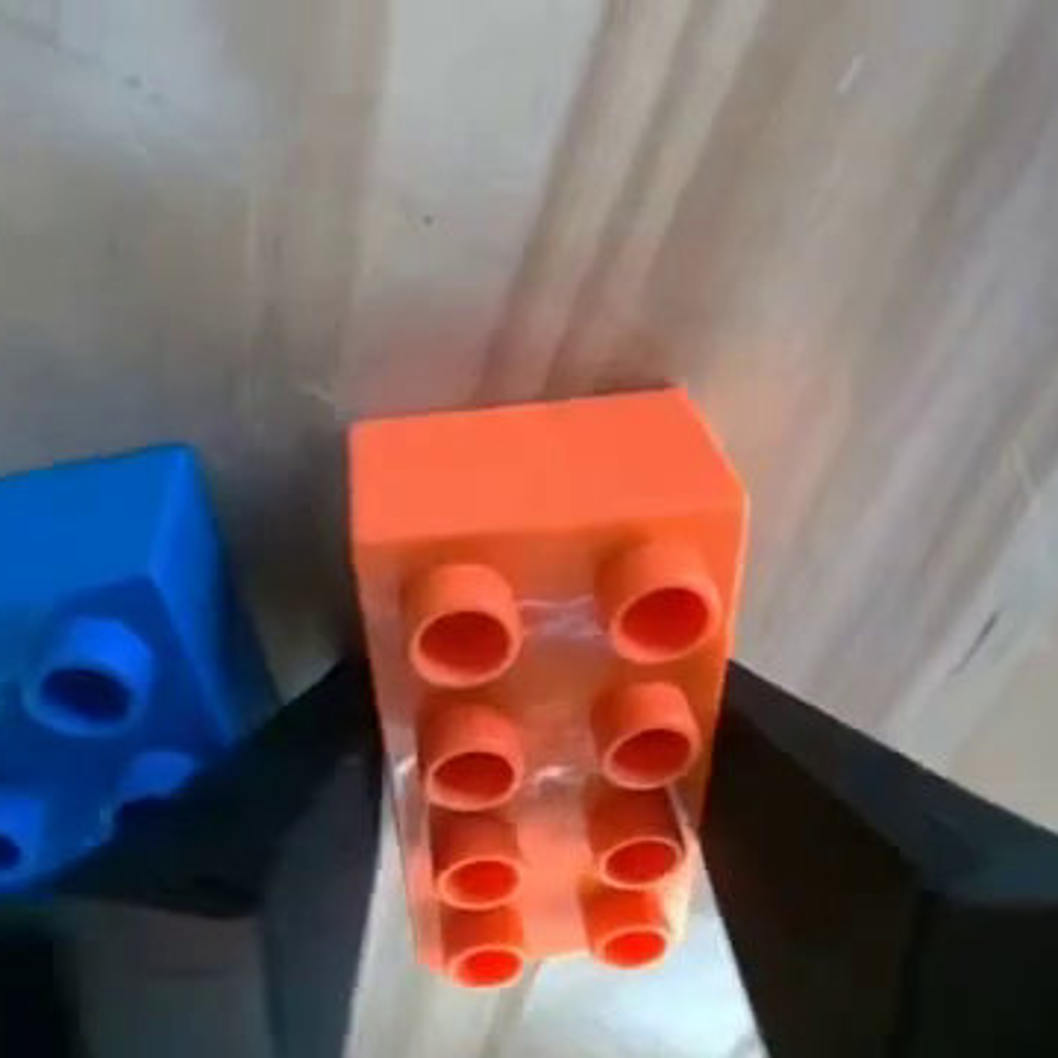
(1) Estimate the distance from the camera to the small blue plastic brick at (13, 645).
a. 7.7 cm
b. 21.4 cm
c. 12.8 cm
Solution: a.
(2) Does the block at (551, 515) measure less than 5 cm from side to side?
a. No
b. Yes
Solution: b.
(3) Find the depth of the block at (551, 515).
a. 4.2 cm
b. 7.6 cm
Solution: b.
